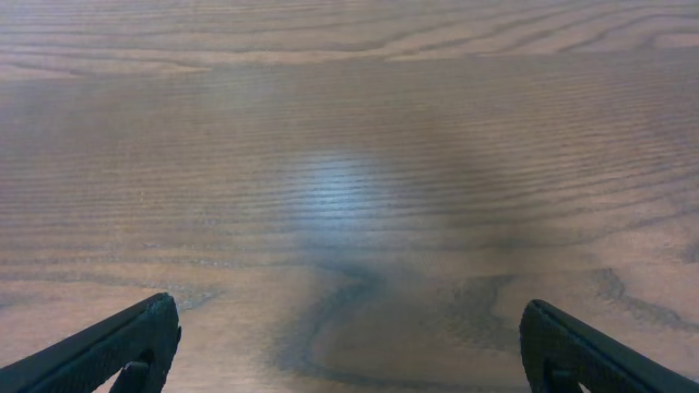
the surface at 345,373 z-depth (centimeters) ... 17
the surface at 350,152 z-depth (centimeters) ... 24
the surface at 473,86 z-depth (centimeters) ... 27
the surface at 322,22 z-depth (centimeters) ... 31
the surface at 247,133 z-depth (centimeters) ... 25
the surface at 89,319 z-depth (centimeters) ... 18
